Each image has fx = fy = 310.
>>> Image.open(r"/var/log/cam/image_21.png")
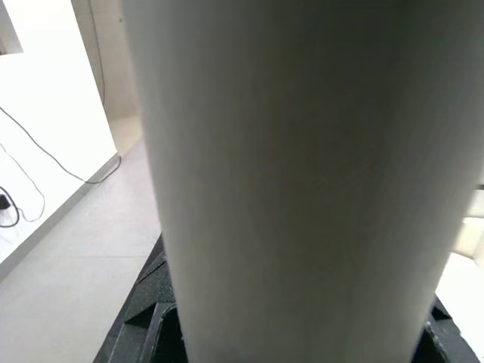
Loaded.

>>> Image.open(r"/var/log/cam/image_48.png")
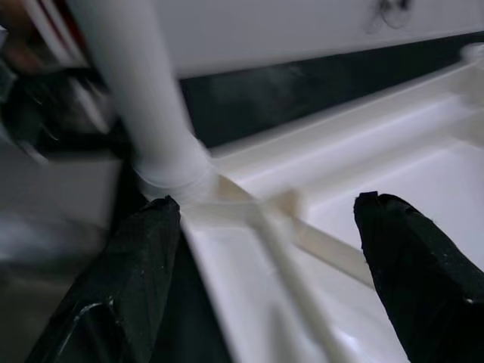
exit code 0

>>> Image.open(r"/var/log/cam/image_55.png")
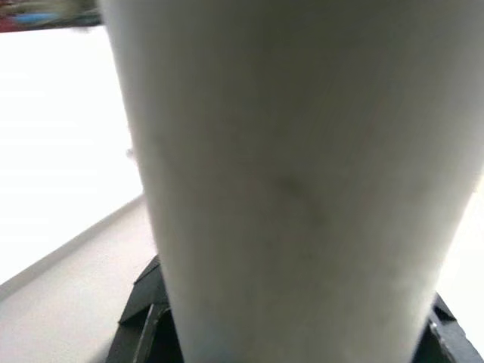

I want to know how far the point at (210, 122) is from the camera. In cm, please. 3.9 centimeters.
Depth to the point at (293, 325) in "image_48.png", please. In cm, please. 17.1 centimeters.
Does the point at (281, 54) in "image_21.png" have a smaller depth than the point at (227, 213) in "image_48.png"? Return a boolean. True
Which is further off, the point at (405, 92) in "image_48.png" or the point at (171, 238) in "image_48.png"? The point at (405, 92) in "image_48.png".
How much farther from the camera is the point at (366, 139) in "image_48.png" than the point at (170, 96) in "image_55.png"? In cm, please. 23.8 centimeters.
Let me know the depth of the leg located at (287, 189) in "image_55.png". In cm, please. 4.0 centimeters.
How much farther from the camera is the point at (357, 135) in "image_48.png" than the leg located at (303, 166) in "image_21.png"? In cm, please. 23.5 centimeters.
